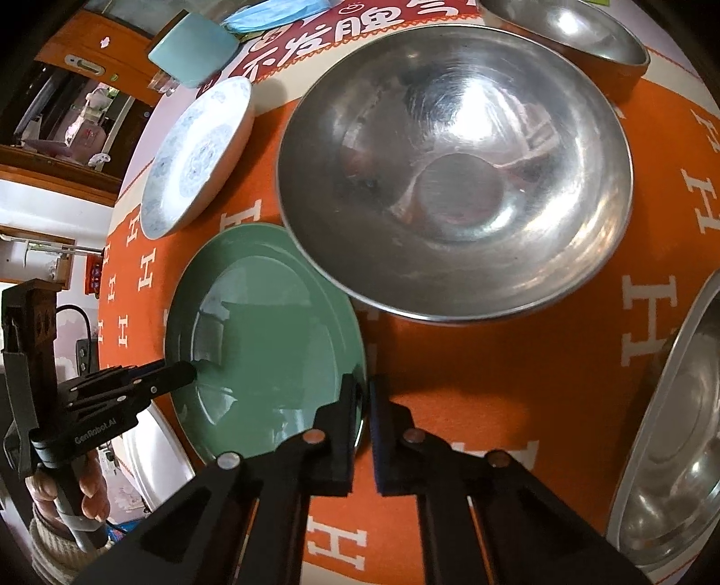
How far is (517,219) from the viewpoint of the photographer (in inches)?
3.14

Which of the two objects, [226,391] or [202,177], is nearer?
[226,391]

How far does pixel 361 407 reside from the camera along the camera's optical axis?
115mm

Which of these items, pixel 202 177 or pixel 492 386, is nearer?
pixel 492 386

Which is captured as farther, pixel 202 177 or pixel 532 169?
pixel 202 177

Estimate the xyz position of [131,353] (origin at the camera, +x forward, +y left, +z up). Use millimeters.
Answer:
(259, 296, -57)

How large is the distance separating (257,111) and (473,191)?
0.220 meters

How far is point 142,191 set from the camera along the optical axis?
0.290m

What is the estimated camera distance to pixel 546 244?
0.065 metres

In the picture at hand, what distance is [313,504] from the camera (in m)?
0.145

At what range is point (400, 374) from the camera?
0.130 m

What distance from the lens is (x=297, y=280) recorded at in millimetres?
150

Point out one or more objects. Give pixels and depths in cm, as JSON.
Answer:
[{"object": "large steel bowl", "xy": [454, 171], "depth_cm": 9.6}]

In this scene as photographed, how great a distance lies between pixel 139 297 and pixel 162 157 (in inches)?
6.66

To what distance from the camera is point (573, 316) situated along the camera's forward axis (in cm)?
9.9

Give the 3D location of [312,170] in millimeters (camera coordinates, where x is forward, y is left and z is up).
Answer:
(90, 18, 51)

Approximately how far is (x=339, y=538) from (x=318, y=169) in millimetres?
209

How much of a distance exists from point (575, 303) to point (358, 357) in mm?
106
